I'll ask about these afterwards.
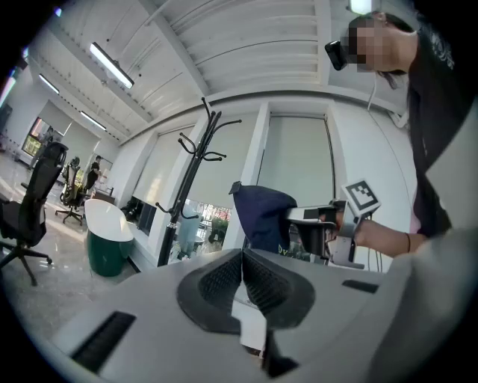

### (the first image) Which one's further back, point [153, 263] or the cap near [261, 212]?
Point [153, 263] is further.

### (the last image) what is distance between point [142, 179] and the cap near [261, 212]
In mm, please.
2845 mm

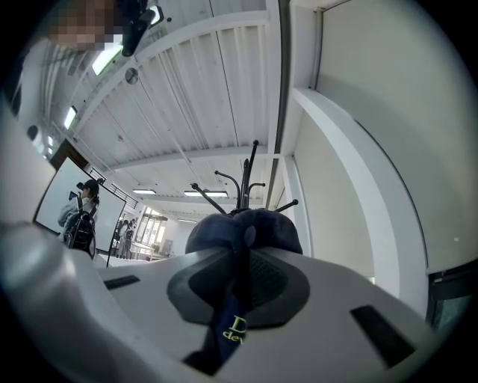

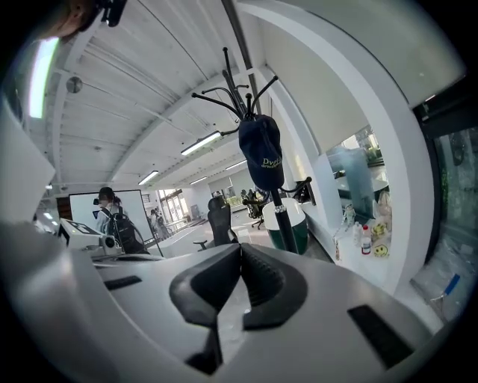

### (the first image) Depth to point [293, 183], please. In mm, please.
The camera is 1018 mm from point [293, 183].

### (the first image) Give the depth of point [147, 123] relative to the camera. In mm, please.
The depth is 2273 mm.

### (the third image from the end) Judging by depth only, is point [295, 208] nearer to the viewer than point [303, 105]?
yes

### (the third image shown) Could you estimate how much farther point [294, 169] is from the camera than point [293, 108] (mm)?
1389 mm more distance.

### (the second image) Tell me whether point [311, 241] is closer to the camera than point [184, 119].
yes

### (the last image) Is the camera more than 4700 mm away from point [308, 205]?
no

